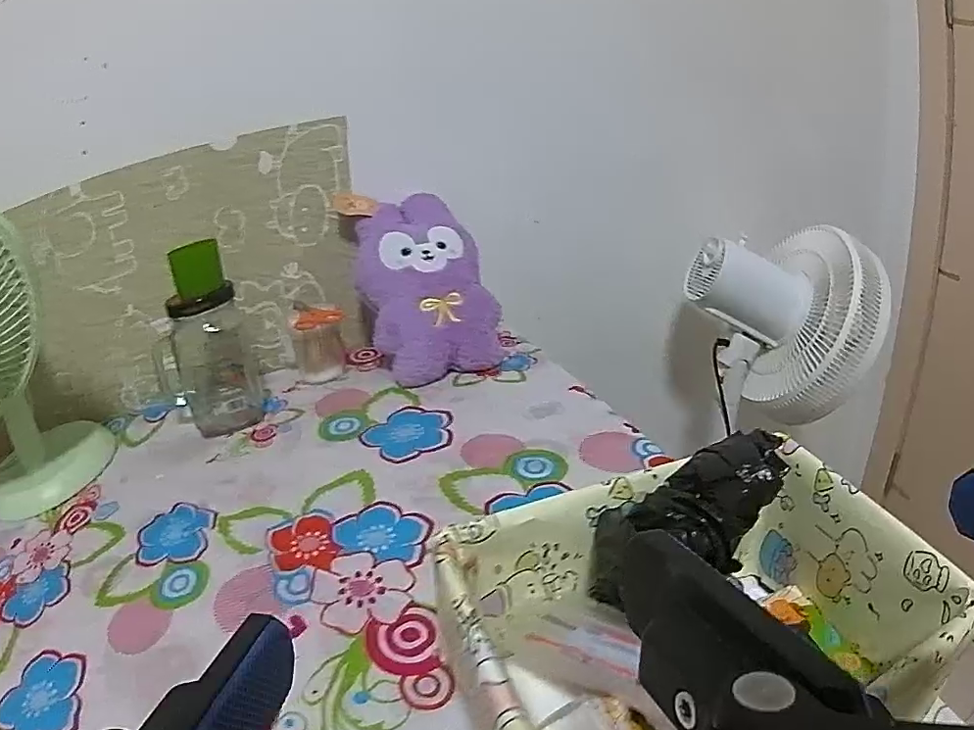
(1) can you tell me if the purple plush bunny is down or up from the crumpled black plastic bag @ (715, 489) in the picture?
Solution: up
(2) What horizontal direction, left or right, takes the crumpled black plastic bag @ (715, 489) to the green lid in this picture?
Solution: left
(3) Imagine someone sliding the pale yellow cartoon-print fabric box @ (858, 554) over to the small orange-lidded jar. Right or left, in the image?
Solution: left
